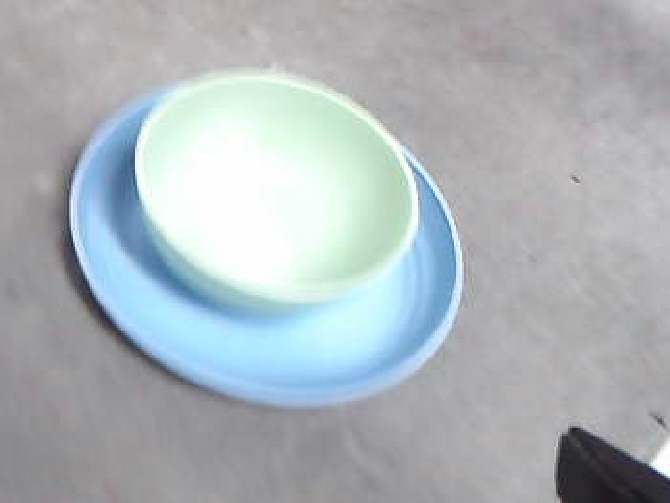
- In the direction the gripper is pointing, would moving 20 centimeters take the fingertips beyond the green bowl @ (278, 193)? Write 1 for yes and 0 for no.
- 0
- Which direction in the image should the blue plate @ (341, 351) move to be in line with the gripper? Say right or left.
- left
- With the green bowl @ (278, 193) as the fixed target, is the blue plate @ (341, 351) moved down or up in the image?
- up
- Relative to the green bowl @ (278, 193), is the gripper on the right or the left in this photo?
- left
